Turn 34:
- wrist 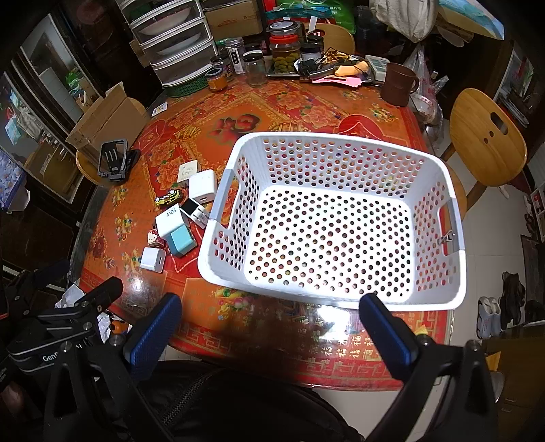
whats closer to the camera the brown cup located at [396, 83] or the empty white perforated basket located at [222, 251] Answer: empty white perforated basket
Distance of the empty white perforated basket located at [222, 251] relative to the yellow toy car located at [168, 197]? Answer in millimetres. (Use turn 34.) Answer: 224
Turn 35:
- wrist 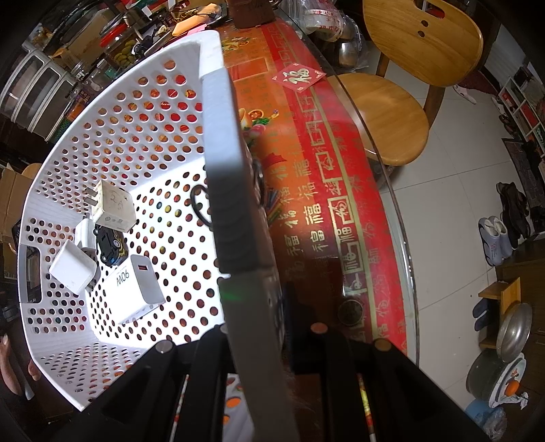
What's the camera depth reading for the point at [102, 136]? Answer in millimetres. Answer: 128
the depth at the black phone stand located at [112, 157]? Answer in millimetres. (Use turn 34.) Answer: 447
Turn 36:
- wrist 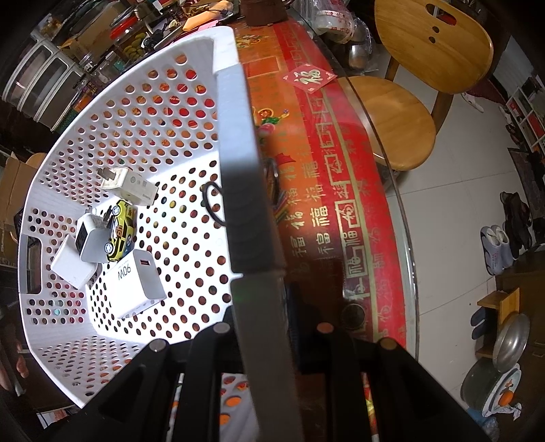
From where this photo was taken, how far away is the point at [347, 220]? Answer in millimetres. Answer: 167
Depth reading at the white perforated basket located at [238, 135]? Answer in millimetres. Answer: 54
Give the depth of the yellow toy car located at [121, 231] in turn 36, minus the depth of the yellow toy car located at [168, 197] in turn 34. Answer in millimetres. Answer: -214
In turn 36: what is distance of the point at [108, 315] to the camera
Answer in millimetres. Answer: 189
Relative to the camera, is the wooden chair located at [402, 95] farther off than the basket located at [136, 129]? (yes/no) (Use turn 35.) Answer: yes
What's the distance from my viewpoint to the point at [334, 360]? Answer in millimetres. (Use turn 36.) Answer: 62
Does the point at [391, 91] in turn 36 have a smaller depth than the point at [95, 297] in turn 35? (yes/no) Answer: no
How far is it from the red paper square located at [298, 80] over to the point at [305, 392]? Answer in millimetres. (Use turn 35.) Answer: 335
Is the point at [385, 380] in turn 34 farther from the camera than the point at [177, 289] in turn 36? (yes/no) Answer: yes
